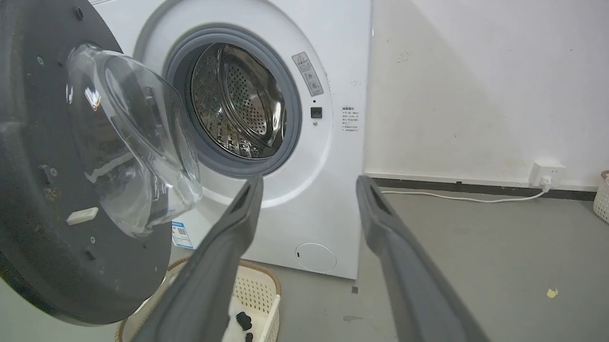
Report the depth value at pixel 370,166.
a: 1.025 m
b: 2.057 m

a

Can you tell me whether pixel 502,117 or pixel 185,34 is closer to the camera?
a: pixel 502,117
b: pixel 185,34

b

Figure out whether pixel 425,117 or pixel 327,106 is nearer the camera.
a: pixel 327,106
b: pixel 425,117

a

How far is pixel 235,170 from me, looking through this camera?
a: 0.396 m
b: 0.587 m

b

